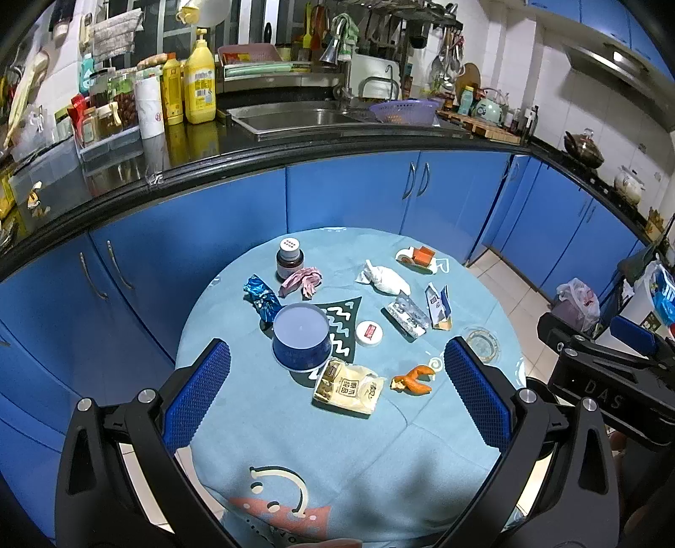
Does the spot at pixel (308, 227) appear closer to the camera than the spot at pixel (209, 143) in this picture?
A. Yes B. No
B
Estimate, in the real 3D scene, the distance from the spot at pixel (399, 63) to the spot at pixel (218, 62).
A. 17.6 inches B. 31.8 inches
B
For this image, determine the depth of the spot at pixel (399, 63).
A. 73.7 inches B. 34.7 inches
B
